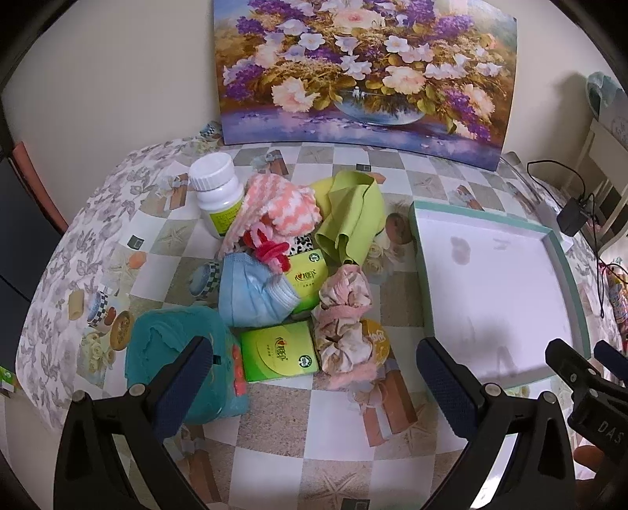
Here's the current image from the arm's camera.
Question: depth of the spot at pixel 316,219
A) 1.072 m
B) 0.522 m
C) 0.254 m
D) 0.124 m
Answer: C) 0.254 m

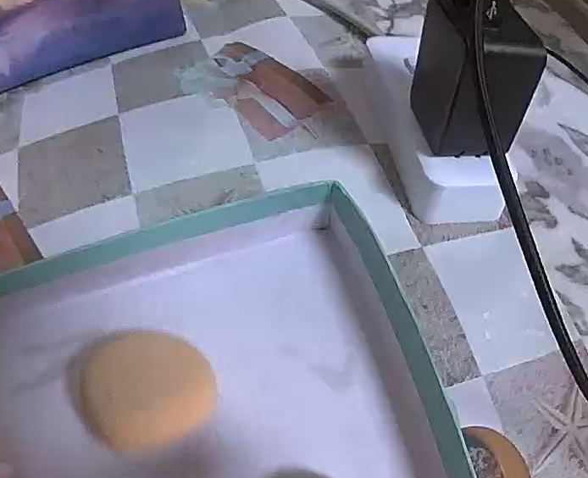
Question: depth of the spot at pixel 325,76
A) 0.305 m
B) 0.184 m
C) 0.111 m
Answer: A) 0.305 m

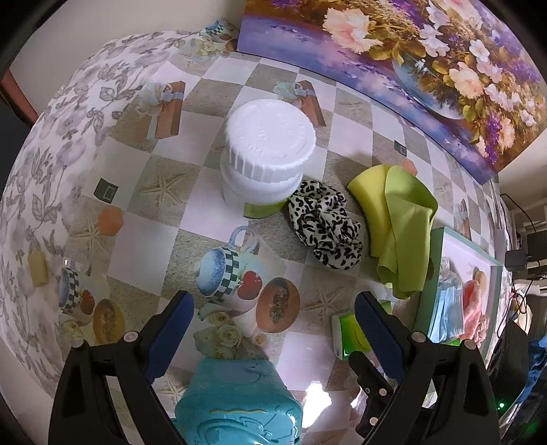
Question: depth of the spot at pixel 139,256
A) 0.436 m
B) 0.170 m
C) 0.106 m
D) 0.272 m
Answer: B) 0.170 m

